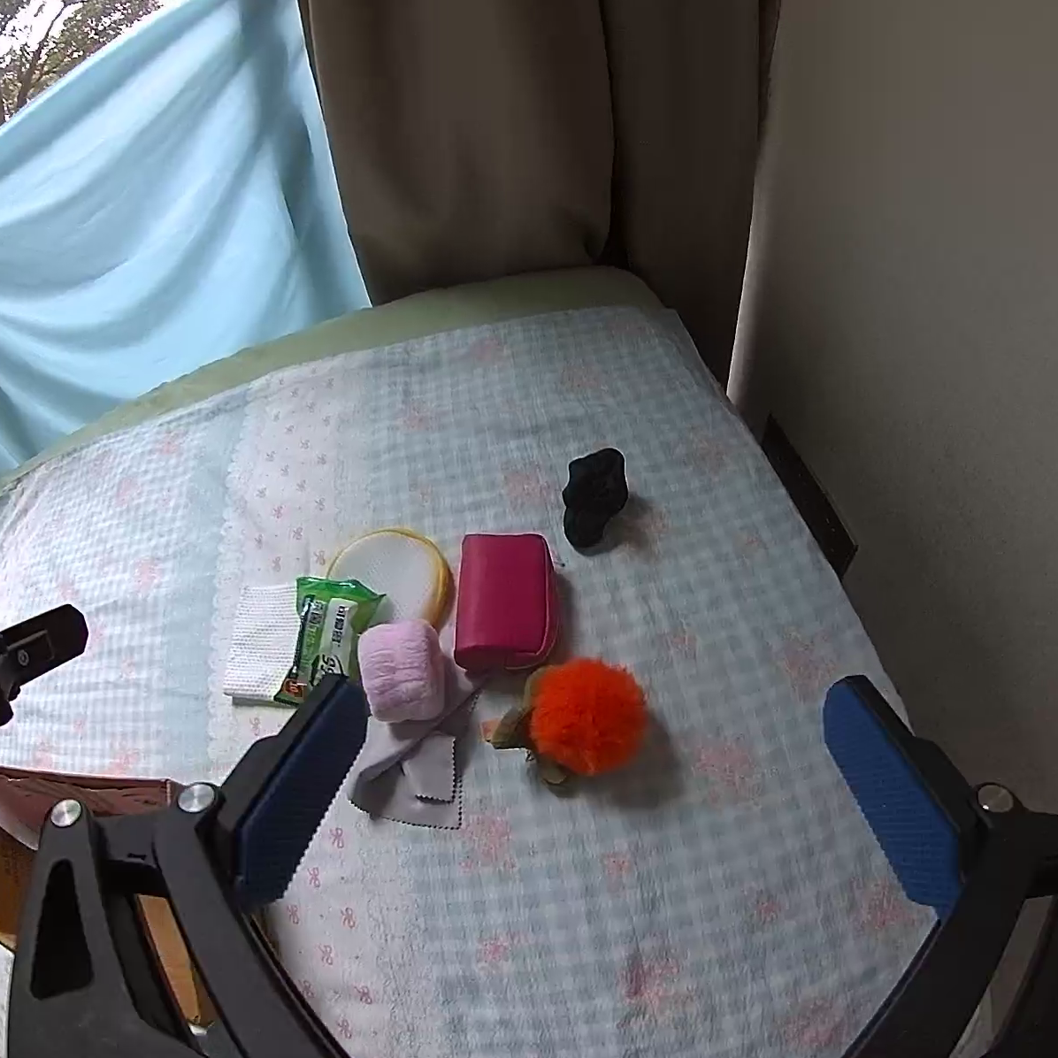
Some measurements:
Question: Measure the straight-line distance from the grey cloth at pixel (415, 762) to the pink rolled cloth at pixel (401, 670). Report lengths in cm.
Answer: 6.9 cm

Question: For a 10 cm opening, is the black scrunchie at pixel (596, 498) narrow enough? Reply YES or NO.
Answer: YES

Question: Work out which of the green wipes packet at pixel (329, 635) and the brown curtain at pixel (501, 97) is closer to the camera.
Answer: the green wipes packet

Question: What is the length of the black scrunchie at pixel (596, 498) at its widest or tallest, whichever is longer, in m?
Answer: 0.076 m

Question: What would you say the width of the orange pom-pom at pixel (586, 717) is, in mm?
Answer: 74 mm

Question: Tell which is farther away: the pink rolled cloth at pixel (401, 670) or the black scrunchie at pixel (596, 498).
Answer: the black scrunchie

